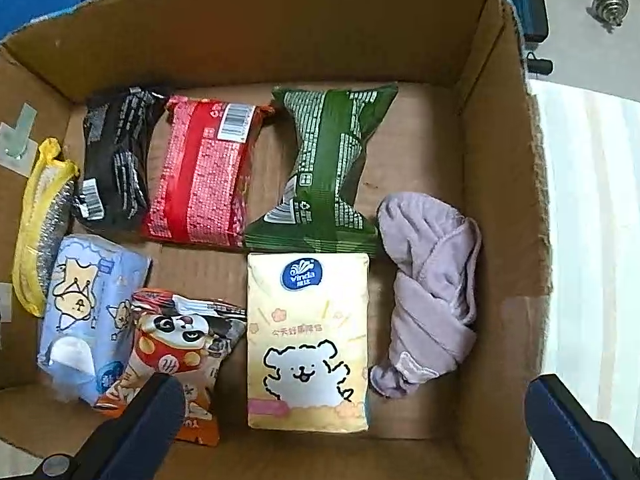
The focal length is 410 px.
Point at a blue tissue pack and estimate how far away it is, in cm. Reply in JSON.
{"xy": [87, 307], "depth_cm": 21.5}
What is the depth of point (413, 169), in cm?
25.3
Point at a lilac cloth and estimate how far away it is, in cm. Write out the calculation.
Position in the image: (433, 287)
Edges: (422, 384), (430, 195)
Span in pixels = sqrt((430 - 422)**2 + (384 - 195)**2) = 189 px
Physical span ~ 9.8 cm
Distance = focal length * physical span / span in pixels = 410 * 9.8 / 189 = 21.3 cm
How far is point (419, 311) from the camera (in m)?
0.198
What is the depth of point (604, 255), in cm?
25.3
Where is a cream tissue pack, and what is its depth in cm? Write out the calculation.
Position in the image: (309, 340)
Edges: (307, 432), (308, 254)
Span in pixels = sqrt((308 - 307)**2 + (432 - 254)**2) = 178 px
Physical span ~ 8.8 cm
Distance = focal length * physical span / span in pixels = 410 * 8.8 / 178 = 20.3 cm
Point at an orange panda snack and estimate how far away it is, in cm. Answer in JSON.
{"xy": [176, 347], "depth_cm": 20.7}
